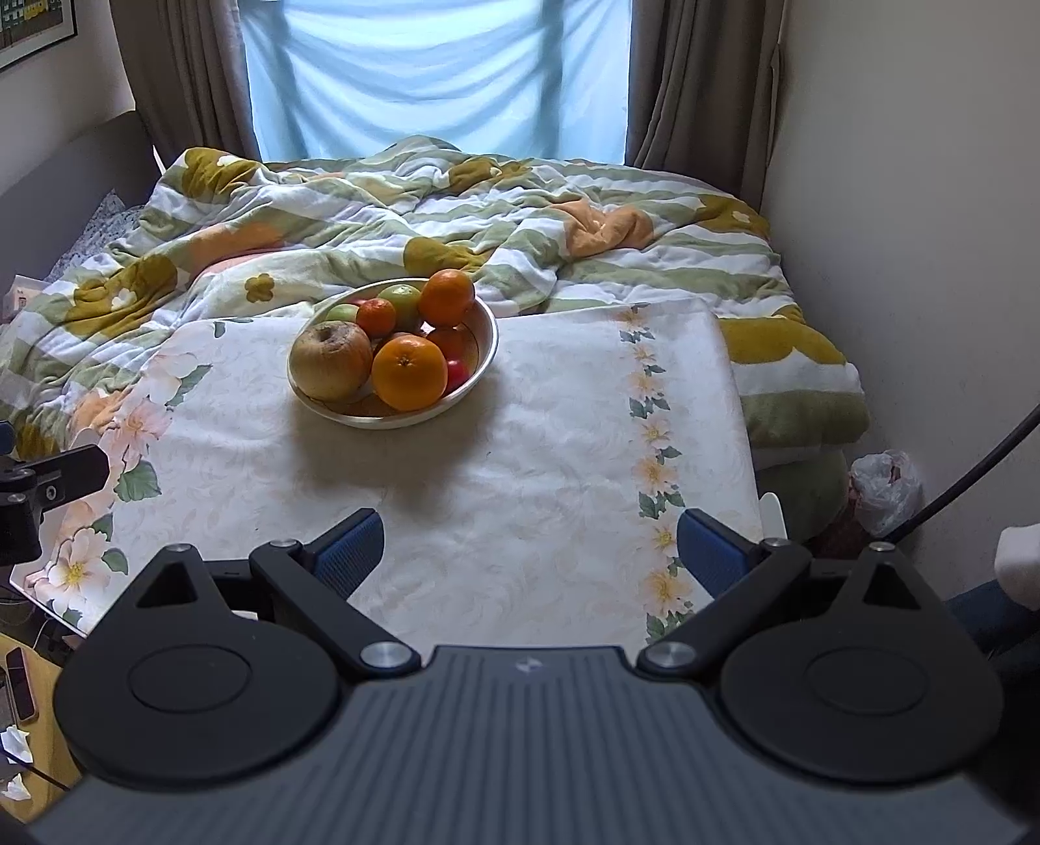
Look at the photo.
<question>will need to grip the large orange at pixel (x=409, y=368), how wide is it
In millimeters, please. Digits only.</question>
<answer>59</answer>
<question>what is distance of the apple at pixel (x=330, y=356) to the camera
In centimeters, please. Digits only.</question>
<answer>35.4</answer>
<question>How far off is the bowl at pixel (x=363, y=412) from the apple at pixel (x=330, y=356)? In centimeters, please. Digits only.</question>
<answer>6.2</answer>
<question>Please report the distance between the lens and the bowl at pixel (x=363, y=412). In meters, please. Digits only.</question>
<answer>0.395</answer>
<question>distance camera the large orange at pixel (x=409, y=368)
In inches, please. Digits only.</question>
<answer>13.5</answer>
